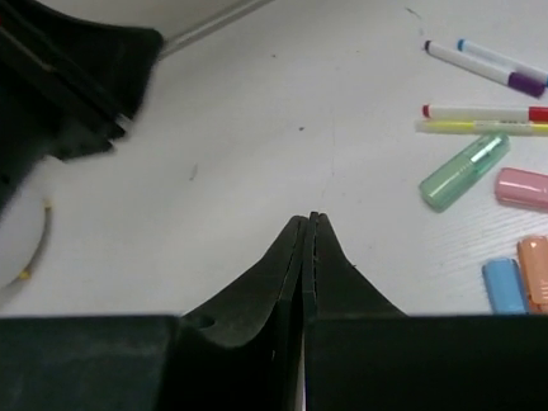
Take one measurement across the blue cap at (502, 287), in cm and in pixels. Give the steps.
True size ≈ 2.5 cm
Endpoints: (487, 291), (522, 283)
Apparent size = sqrt((522 - 487)^2 + (291 - 283)^2) = 36 px
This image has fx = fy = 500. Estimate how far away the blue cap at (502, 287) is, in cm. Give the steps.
Distance from the camera = focal length * true size / apparent size = 500 * 2.5 / 36 = 34.7 cm
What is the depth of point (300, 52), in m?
0.567
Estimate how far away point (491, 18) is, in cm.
48.0
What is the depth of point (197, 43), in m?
0.653
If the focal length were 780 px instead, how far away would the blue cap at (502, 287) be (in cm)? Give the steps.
Distance from the camera = focal length * true size / apparent size = 780 * 2.5 / 36 = 54.2 cm
